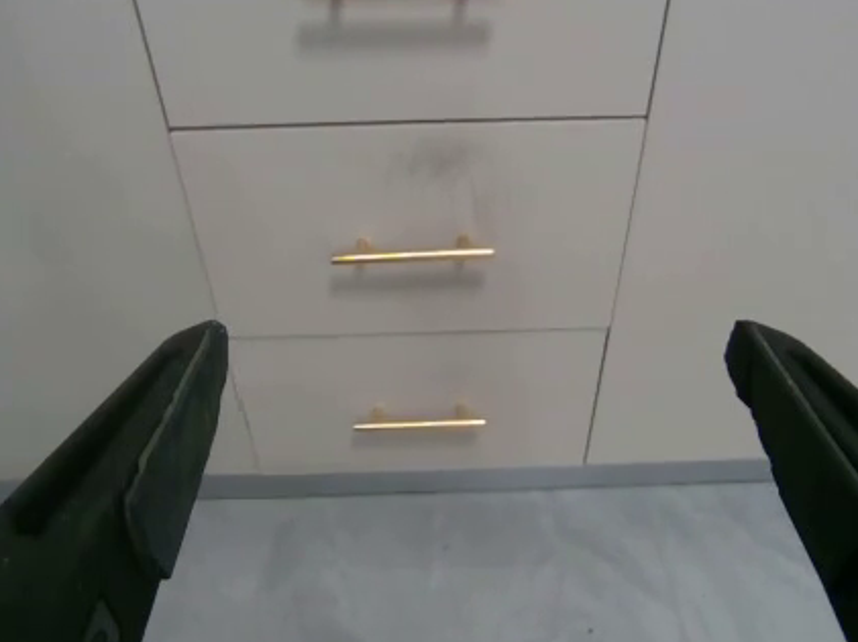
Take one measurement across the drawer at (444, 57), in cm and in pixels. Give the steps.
True span ≈ 39.1 cm
Opposite edges: (153, 57), (655, 57)
Span in the image = 655 - 153 = 502 px
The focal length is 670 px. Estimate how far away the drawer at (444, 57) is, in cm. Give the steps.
Distance from the camera = focal length · true span / span in the image = 670 · 39.1 / 502 = 52.2 cm
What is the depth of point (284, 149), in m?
0.561
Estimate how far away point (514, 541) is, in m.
0.872
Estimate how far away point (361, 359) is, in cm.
70.9
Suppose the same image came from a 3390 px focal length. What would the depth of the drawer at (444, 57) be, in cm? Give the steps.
Distance from the camera = focal length · true span / span in the image = 3390 · 39.1 / 502 = 264.0 cm
